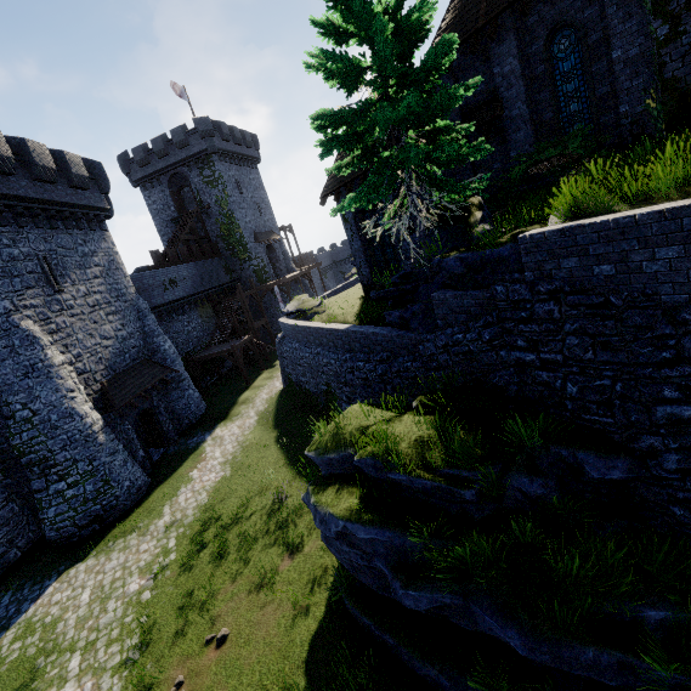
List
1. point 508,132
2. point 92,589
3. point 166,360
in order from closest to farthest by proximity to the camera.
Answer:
point 92,589 → point 508,132 → point 166,360

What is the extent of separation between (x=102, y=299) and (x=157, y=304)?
742 cm

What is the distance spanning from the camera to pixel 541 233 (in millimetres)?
7181

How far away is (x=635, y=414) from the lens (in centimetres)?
666

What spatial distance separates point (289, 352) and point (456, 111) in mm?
14033

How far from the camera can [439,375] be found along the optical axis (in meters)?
11.0

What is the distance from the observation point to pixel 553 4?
1177 cm

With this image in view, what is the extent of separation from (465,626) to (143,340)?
2313 centimetres

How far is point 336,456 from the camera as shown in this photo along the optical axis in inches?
386

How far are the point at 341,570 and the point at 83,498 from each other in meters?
13.1

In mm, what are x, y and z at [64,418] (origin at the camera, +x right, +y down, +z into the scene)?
(-11702, 3001, 16477)

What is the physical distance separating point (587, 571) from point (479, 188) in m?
9.28

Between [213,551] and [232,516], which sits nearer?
[213,551]

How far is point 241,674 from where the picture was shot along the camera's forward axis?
8.93m

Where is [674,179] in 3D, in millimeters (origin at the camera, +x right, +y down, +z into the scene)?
(5155, -2616, 5933)

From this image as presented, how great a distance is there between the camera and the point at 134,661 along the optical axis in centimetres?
1001

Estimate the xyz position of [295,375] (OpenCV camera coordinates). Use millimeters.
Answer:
(-2772, 1645, 21798)

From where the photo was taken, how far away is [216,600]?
1115cm

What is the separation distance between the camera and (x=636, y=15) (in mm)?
10162

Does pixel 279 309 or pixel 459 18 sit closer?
pixel 459 18

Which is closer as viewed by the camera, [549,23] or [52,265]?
[549,23]

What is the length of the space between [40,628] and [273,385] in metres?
16.8

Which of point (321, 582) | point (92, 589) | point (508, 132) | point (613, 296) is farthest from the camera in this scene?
point (508, 132)
